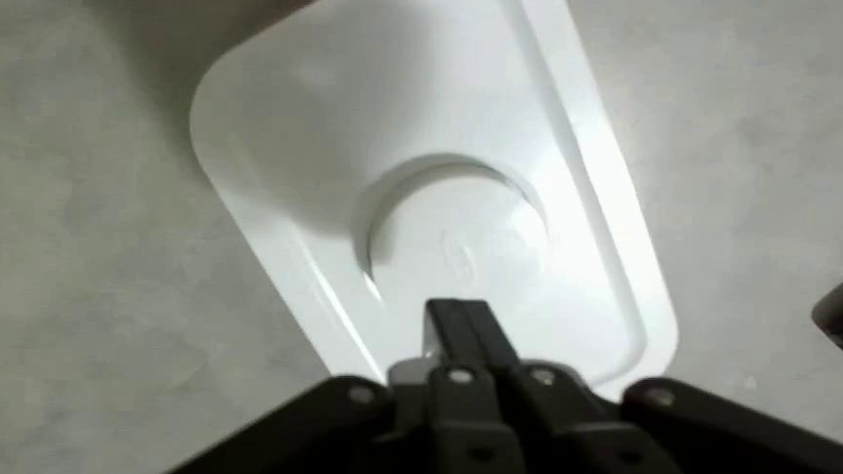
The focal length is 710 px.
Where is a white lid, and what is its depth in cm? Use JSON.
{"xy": [384, 104], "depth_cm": 19.8}
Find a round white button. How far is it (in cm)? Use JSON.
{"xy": [461, 239], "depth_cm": 21.1}
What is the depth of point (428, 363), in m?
0.149
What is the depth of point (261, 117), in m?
0.201
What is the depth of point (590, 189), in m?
0.207
